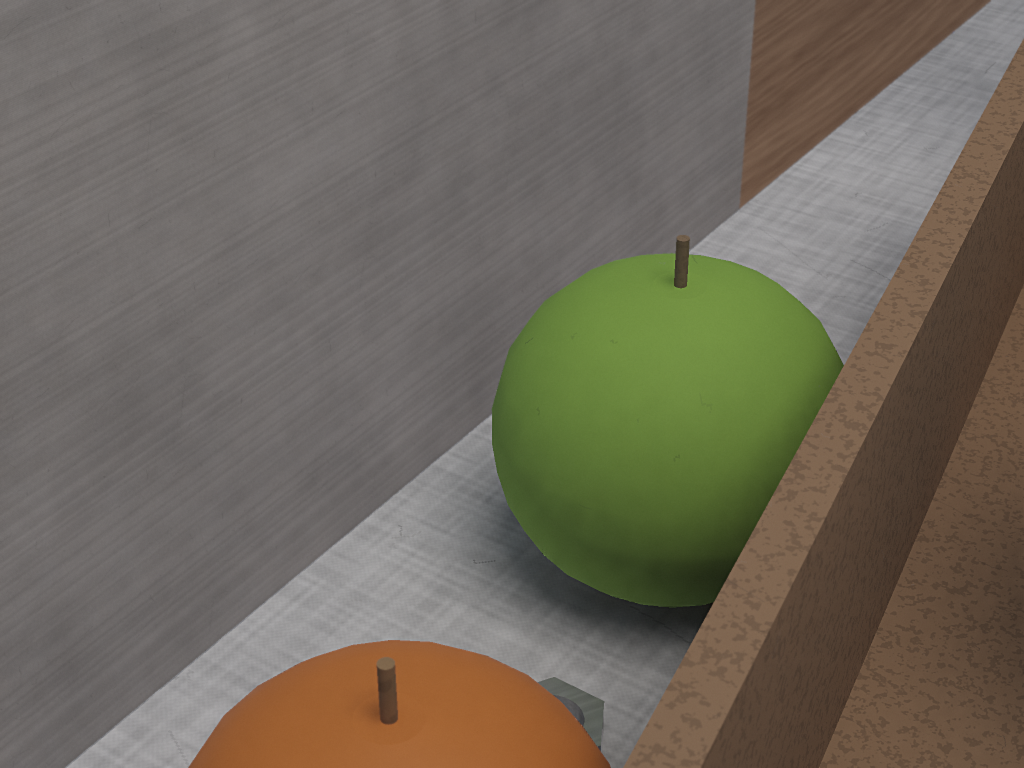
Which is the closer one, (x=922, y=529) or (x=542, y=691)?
(x=542, y=691)

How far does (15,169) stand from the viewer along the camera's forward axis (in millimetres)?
527

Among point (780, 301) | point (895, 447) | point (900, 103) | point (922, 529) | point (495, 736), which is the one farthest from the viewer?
point (900, 103)

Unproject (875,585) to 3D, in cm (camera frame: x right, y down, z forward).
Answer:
(6.8, 3.8, 32.8)

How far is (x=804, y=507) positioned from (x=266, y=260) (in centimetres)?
41.0

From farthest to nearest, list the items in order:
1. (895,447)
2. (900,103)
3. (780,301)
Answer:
(900,103)
(780,301)
(895,447)

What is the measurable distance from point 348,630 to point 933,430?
12.5 cm

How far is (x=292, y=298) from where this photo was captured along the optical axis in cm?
66.4

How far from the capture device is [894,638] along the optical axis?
34.4 cm

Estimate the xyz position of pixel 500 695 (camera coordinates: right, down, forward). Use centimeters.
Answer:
(-0.2, 4.4, 24.8)

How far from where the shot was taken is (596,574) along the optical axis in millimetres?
333

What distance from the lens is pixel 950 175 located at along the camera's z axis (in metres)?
0.352

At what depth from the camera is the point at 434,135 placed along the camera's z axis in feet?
2.330

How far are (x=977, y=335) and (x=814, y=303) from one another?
7.3cm

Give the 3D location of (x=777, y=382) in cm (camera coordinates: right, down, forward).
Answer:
(4.9, 0.0, 32.1)

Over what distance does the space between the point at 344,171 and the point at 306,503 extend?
5.56 inches

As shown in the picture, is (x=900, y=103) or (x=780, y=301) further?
(x=900, y=103)

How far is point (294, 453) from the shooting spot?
69.8 cm

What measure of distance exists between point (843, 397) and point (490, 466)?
12.6cm

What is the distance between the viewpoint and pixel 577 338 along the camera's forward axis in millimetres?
327

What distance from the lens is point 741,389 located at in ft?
1.042

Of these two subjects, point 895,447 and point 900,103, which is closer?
point 895,447

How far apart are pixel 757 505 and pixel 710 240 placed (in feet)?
0.573
